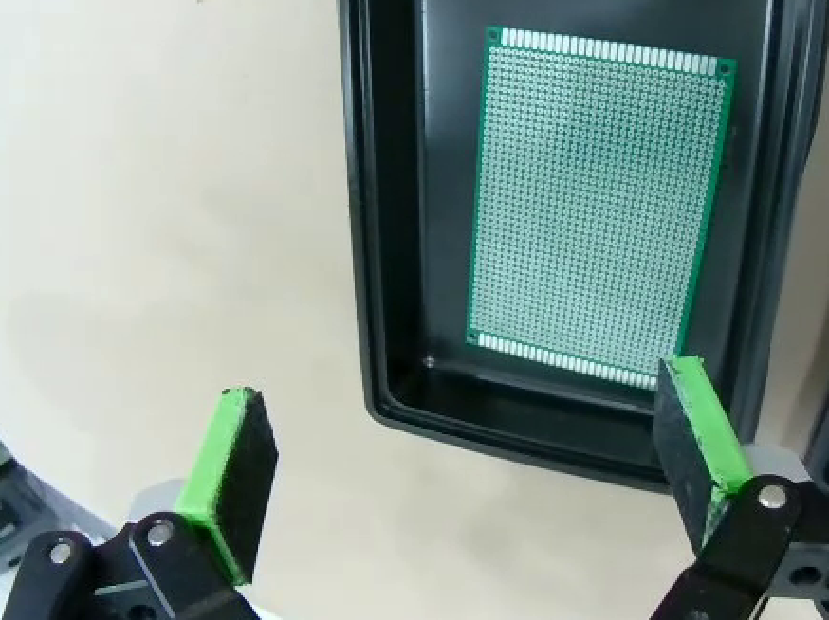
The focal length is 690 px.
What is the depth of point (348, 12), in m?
0.196
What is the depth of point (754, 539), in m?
0.085
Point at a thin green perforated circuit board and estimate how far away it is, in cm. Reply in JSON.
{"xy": [602, 133], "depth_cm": 21.4}
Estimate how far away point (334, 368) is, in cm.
29.2
